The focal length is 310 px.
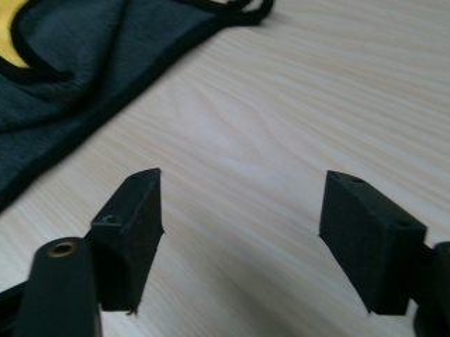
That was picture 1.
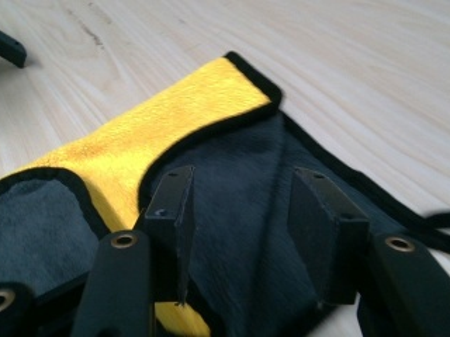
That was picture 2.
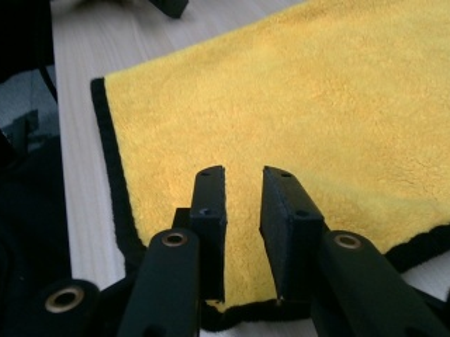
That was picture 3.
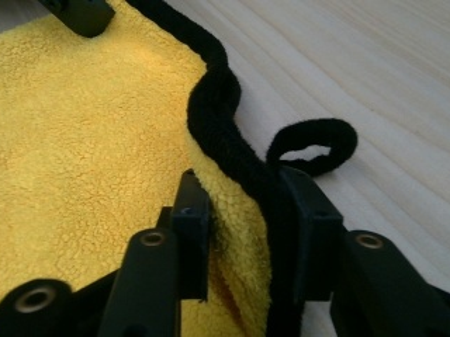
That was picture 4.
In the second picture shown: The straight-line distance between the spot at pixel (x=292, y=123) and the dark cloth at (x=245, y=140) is 4.0 cm.
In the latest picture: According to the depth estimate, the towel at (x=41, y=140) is 11.0 cm from the camera.
